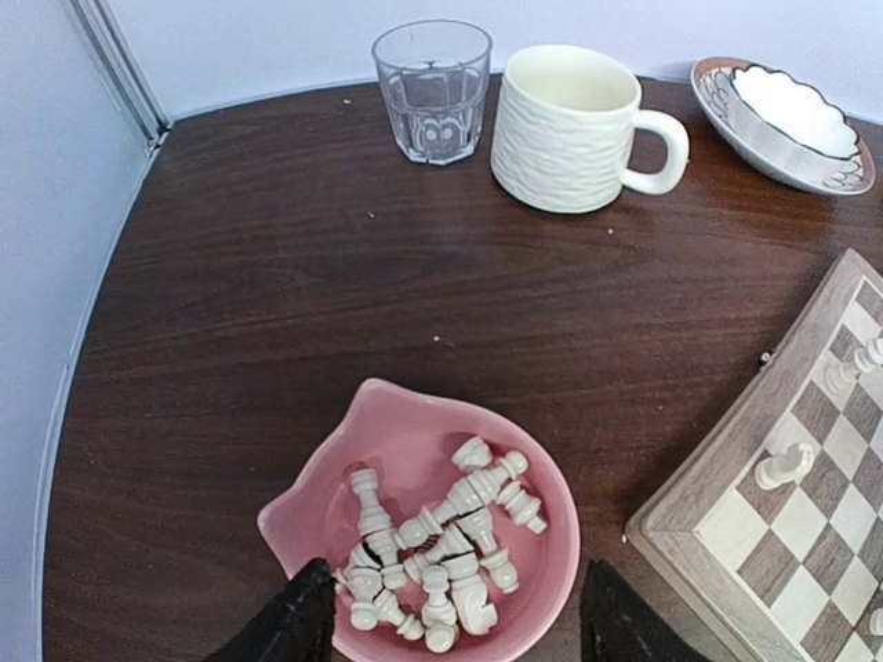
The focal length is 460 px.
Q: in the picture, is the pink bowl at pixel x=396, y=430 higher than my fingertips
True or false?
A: True.
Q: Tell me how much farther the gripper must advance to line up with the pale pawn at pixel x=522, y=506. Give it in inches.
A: Around 3.6 inches.
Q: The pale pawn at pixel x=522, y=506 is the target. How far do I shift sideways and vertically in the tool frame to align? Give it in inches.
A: Right by 1.1 inches and down by 2.5 inches.
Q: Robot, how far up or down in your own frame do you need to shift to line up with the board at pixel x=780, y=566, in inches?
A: Down by 3.5 inches.
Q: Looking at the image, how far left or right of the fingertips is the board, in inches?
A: Right by 6.4 inches.
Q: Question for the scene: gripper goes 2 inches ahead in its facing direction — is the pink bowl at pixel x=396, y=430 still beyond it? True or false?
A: True.
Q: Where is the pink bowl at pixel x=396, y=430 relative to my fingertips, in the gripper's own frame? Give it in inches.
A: Left by 1.2 inches, down by 1.7 inches and forward by 4.8 inches.
